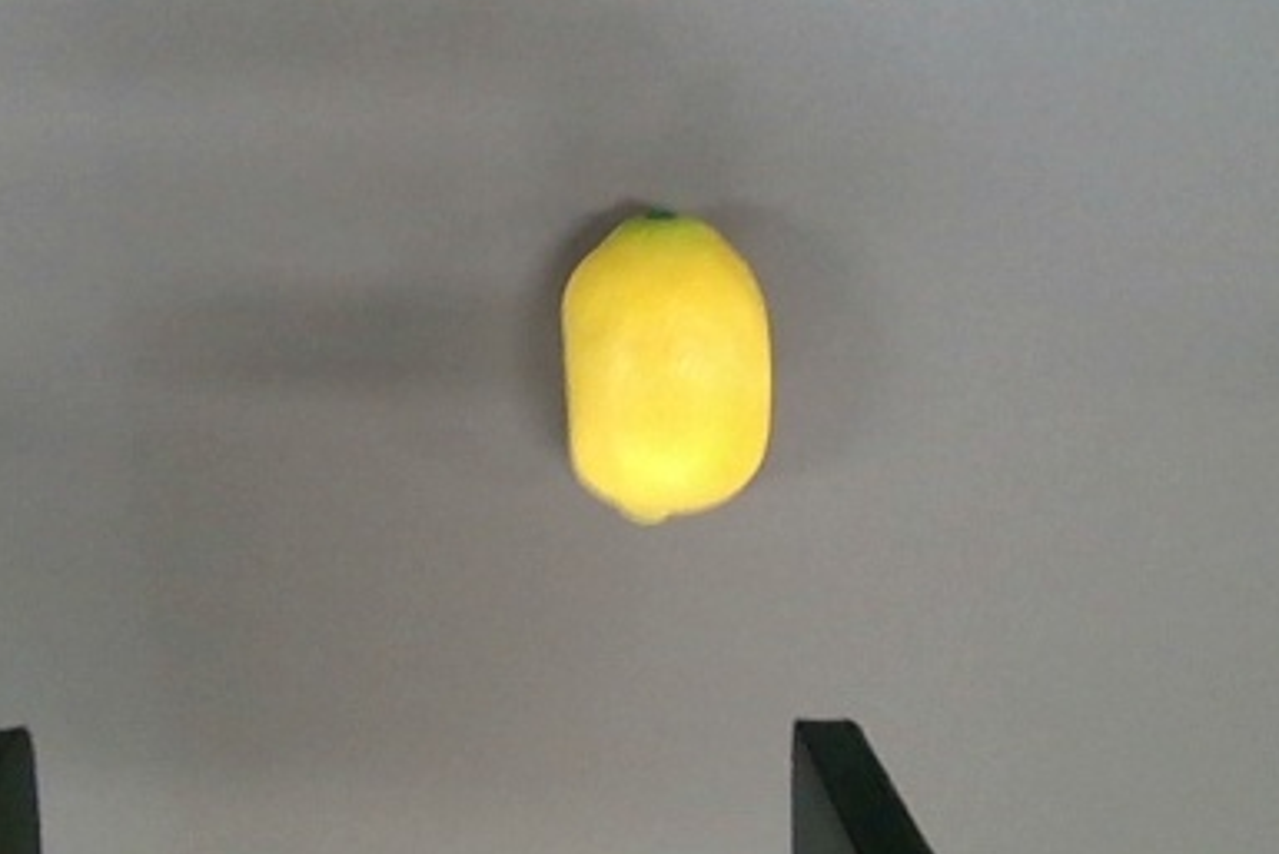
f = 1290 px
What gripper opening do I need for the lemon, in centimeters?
About 5.8 cm

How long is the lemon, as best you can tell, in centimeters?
About 8.6 cm

